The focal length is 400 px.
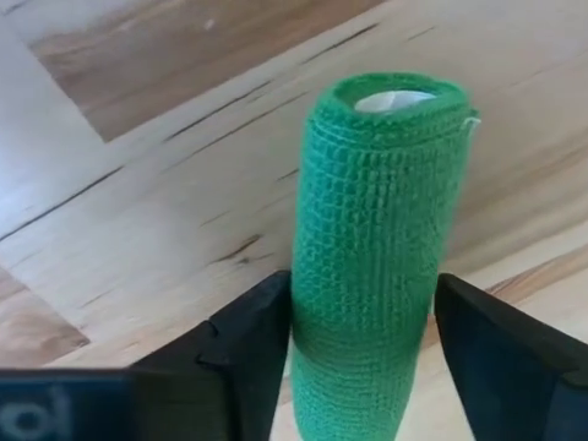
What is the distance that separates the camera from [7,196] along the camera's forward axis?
91mm

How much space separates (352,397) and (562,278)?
0.262ft

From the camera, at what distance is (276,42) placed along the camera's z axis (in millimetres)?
79

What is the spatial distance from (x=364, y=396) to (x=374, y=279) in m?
0.03

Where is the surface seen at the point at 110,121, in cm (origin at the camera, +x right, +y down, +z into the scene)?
(-3.7, -2.0, 8.5)

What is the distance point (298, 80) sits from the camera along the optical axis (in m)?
0.08

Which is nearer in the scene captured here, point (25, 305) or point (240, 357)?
point (240, 357)

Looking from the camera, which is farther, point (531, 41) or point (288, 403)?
point (288, 403)

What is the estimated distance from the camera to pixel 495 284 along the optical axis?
118 mm

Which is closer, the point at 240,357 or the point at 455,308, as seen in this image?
the point at 240,357

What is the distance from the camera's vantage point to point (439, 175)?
0.08 meters

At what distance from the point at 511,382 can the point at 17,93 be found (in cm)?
10.6

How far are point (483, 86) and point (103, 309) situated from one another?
0.11 m

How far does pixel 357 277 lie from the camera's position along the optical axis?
0.279 feet

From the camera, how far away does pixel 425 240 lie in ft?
0.28

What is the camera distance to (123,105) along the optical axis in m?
0.08

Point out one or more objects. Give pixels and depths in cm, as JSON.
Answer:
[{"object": "green roll", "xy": [374, 221], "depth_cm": 7.9}]

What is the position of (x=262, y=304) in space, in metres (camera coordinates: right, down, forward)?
(-0.006, 0.017, 0.083)
